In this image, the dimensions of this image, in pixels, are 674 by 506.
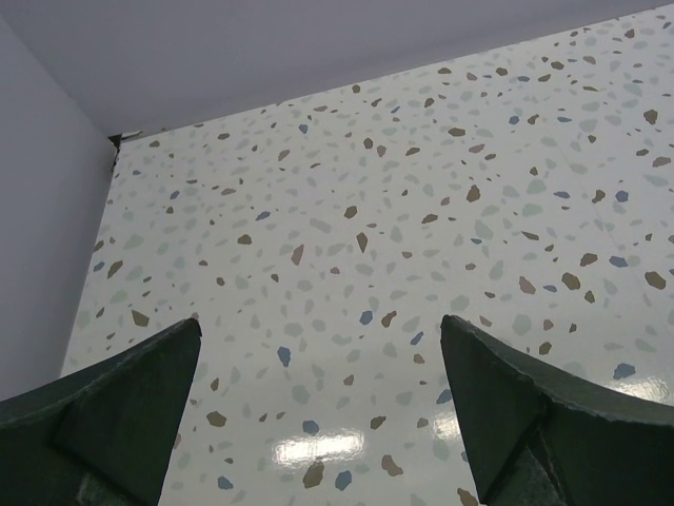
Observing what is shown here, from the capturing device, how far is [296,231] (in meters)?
0.483

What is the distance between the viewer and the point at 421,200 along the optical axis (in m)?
0.470

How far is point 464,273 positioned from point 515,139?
0.641 ft

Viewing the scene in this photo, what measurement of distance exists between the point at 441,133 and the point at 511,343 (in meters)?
0.281

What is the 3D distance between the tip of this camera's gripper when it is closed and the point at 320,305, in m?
0.278

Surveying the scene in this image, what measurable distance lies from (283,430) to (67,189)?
449 mm

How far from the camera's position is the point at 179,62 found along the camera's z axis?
582mm

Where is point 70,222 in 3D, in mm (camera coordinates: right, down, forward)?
(-367, -45, 545)

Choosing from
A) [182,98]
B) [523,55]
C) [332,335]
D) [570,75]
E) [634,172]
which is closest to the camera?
[332,335]

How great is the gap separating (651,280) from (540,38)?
15.48 inches

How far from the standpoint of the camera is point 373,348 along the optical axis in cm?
39.0

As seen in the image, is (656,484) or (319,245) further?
(319,245)

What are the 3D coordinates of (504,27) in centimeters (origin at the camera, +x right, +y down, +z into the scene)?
(23.8, -33.8, 60.1)

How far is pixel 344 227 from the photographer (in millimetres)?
472

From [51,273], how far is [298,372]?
13.54 inches

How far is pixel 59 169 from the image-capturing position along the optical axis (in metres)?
0.547

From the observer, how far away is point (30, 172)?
49.8 centimetres

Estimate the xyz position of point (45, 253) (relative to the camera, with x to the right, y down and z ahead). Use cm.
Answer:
(-36.4, -0.3, 49.5)

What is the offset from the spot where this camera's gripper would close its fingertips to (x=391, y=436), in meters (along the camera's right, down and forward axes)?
(0.048, 0.128, 0.197)

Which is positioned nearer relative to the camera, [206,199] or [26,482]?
[26,482]

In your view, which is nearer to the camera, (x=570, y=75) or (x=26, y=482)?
(x=26, y=482)

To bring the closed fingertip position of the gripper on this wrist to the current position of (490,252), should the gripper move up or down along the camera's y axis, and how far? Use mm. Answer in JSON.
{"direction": "up", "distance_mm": 28}

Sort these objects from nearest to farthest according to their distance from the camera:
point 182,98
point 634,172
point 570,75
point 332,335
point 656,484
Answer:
point 656,484 → point 332,335 → point 634,172 → point 570,75 → point 182,98

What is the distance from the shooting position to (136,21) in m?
0.529

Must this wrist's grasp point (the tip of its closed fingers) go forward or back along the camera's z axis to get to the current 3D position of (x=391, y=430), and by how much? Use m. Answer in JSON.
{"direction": "forward", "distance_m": 0.200}

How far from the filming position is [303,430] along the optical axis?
36.2 cm
